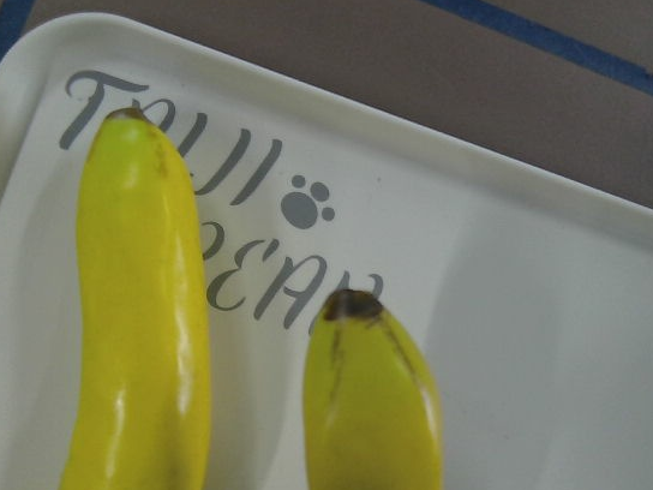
Q: Distance between the spot at pixel (37, 36) and the spot at pixel (136, 362) please
Give it in centimetres. Number only.
A: 11.7
Q: Not the pixel distance, the real one: how far is the spot at pixel (646, 219) from the spot at pixel (563, 180)? Give it in centimetres. Number only.
A: 3.6
Q: Checking: how far is the spot at pixel (221, 94) from my camera right now? Give it in centimetres. Number only.
A: 20.2
Q: How much further from the camera does the spot at pixel (646, 219) appear to be than the spot at pixel (136, 362)? Give it in centimetres. Number only.
A: 5.3
Q: What's the camera's distance to the spot at pixel (533, 131)? Give it in centimetres. Number only.
A: 21.7
